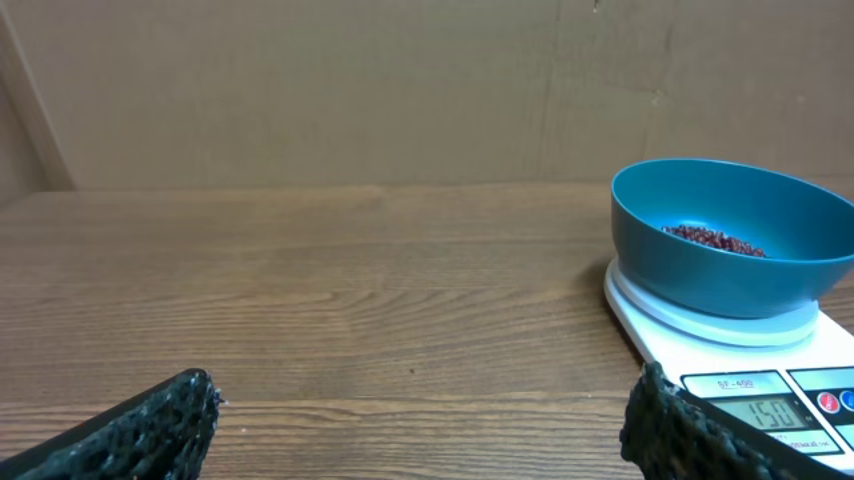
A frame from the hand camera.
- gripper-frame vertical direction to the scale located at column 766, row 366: Down
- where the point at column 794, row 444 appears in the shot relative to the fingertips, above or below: Below
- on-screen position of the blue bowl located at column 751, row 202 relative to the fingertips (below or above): Above
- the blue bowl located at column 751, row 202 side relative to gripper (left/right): Right
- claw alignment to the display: Right 20.9 centimeters; down 13.9 centimeters
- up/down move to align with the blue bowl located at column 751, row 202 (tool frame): Down 6.3 centimeters
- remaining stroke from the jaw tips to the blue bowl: 28.5 centimeters
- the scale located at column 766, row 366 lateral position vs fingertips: Right 22.8 centimeters
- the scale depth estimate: 28.9 centimeters
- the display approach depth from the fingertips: 12.1 centimeters
